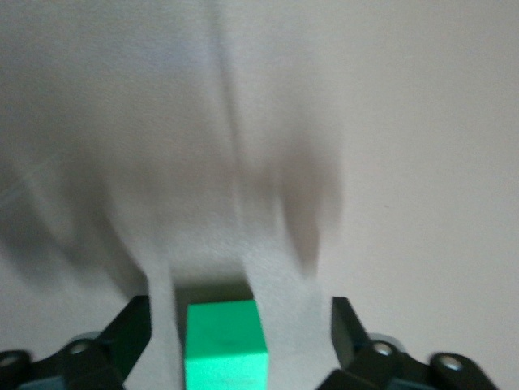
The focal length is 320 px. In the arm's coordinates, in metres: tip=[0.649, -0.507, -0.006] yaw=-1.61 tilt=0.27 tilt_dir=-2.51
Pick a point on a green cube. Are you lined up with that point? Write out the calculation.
Green cube: at (225, 344)
Spot straight below the gripper: (242, 317)
Offset right in the picture ≈ -0.010 m
Offset up in the picture ≈ 0.010 m, ignoring height (the point only appears below the landing spot because of the viewpoint)
Picture right, in the arm's axes = (cos(yaw), sin(yaw)) = (cos(-1.61), sin(-1.61)) = (-0.039, -0.999)
Picture up, in the arm's axes = (-sin(yaw), cos(yaw)) = (0.999, -0.039)
Move = offset right × picture right + offset up × picture up = -0.010 × (-0.039, -0.999) + 0.010 × (0.999, -0.039) = (0.010, 0.010) m
Goal = tip + move = (0.649, -0.507) + (0.010, 0.010) = (0.659, -0.497) m
Distance to move = √(0.010² + 0.010²) = 0.014 m
Lined up (within 0.02 m)? 0.014 < 0.02, so yes
